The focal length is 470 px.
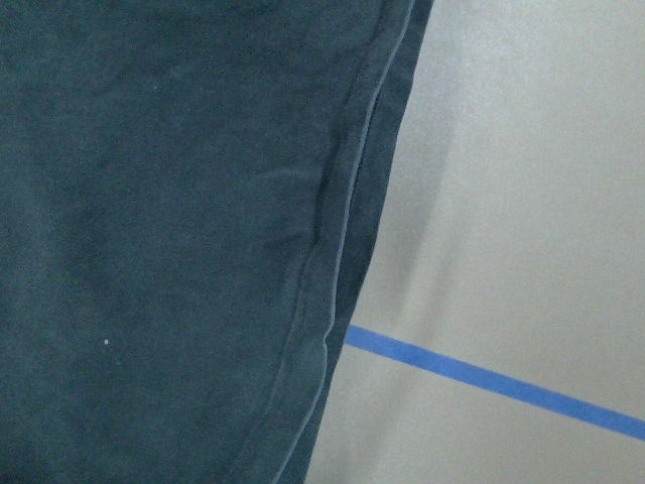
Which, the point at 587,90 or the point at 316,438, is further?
the point at 587,90

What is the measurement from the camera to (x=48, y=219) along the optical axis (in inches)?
8.16

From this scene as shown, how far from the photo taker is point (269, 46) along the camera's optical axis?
0.725ft

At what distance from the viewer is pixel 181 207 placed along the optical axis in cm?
21.4

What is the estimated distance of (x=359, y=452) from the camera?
0.229 metres

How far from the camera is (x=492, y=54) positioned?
24.0 cm

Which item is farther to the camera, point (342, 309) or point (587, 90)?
point (587, 90)

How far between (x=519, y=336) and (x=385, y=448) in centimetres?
8.9

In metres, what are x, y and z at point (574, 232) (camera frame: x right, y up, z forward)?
(0.132, 0.004, 0.246)

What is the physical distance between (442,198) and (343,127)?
2.43 inches

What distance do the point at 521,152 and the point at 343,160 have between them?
0.096 m

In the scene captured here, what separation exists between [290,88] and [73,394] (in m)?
0.171

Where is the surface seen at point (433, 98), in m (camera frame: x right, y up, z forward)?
(0.055, 0.072, 0.235)

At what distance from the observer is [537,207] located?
24.3 centimetres

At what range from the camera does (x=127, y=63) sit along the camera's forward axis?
213 mm

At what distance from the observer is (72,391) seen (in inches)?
8.16

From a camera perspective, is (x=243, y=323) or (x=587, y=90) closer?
(x=243, y=323)

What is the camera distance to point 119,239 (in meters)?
0.211

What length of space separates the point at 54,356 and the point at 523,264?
0.751ft

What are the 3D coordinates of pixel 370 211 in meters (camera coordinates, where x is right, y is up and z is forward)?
(0.022, 0.014, 0.217)

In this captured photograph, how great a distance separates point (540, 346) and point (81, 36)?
0.882 feet
